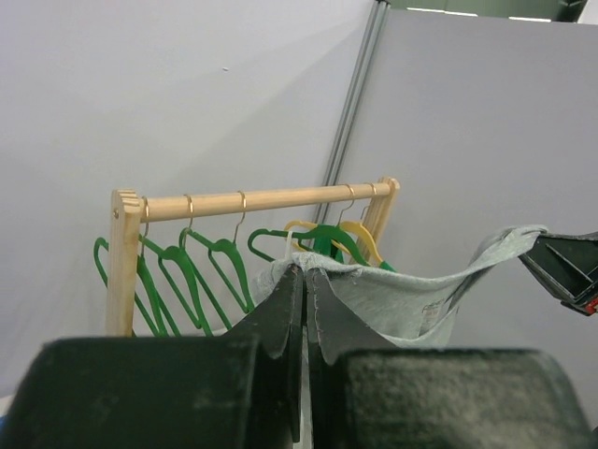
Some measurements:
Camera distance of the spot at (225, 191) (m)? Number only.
0.851
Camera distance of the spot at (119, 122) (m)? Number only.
0.642
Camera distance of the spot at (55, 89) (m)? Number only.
0.564
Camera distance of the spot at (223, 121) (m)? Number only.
0.764
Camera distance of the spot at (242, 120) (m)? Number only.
0.789
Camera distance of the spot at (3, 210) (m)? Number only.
0.598
